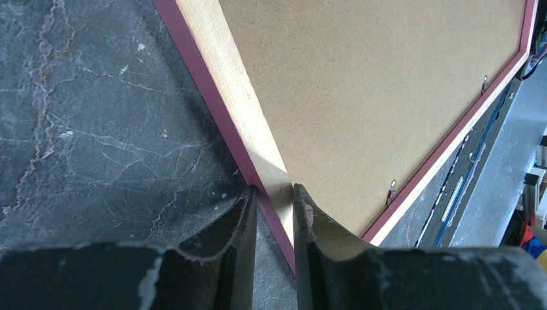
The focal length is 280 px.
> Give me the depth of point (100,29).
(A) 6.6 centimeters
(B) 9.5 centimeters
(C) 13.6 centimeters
(B) 9.5 centimeters
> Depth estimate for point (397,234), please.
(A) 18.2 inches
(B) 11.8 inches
(B) 11.8 inches
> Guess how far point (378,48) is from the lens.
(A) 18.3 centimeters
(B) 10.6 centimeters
(A) 18.3 centimeters
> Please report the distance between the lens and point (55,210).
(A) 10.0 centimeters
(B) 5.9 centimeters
(A) 10.0 centimeters
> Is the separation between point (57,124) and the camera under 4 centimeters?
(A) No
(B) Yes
(A) No
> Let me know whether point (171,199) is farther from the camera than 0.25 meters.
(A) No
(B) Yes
(A) No
